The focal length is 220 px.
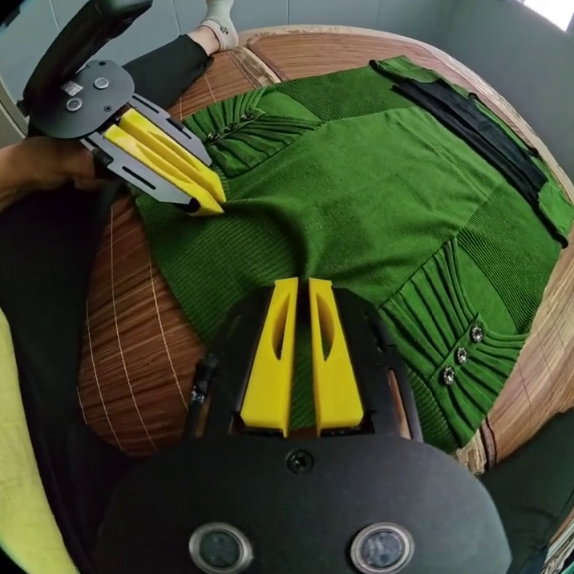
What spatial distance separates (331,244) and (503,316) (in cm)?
21.0

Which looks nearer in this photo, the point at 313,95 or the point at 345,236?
the point at 345,236

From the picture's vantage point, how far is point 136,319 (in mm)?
195

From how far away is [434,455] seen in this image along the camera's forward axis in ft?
0.13

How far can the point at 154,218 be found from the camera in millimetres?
217

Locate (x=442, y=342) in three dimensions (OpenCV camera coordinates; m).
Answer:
(0.134, 0.048, 0.161)

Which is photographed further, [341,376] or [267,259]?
[267,259]

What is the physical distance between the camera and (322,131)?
0.23 m

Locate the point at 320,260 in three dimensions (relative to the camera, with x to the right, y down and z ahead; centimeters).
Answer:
(2.7, -2.1, 18.0)

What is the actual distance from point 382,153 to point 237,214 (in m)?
0.18

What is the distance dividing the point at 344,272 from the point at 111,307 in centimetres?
24.2

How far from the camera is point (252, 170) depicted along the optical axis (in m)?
0.22

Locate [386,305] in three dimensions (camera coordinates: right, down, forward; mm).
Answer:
(78, 14, 164)

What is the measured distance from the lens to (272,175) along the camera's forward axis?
21.1cm

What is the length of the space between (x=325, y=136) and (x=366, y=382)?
26.4 cm

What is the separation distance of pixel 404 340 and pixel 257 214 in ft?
0.54

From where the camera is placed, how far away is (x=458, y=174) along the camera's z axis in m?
0.22

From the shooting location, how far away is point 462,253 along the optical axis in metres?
0.19

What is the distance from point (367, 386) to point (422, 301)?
14.4 centimetres

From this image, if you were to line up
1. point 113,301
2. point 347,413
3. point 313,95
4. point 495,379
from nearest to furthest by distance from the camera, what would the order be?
1. point 347,413
2. point 495,379
3. point 113,301
4. point 313,95

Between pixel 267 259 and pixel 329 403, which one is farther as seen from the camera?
pixel 267 259

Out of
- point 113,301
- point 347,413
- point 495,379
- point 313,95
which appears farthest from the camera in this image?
point 313,95

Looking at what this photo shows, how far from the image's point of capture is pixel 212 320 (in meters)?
0.18
